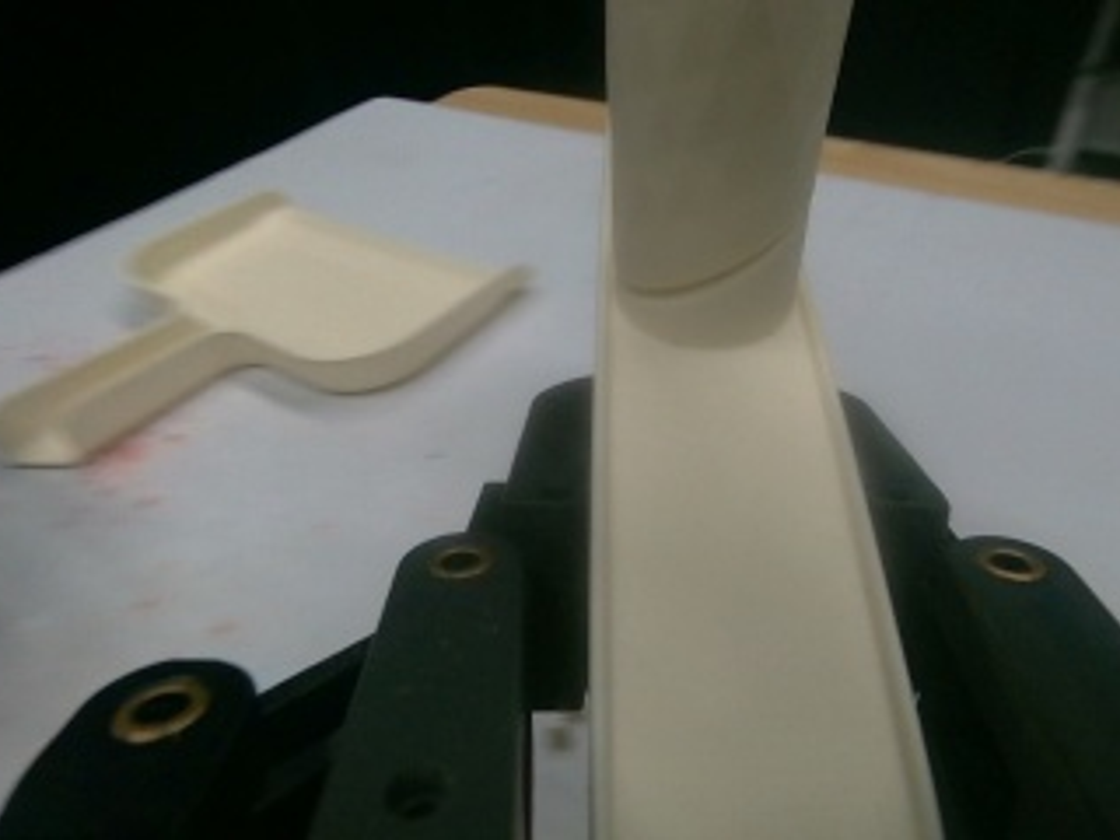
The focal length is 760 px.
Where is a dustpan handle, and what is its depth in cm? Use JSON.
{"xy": [75, 411], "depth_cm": 26.3}
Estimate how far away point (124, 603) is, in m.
0.224
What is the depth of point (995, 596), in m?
0.067
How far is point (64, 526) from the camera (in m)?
0.249
